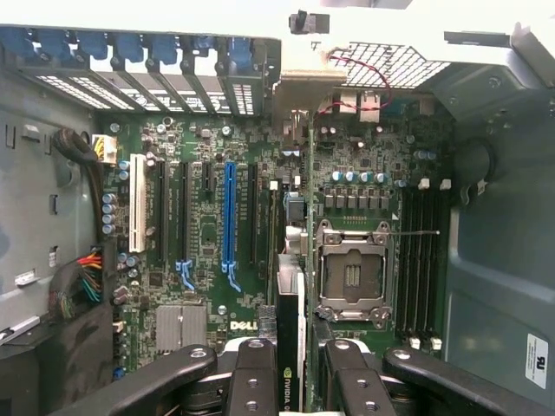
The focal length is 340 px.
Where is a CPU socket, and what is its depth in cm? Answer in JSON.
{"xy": [355, 264], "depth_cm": 31.8}
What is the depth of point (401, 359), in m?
0.098
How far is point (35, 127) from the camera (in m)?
0.227
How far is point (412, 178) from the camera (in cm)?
31.6
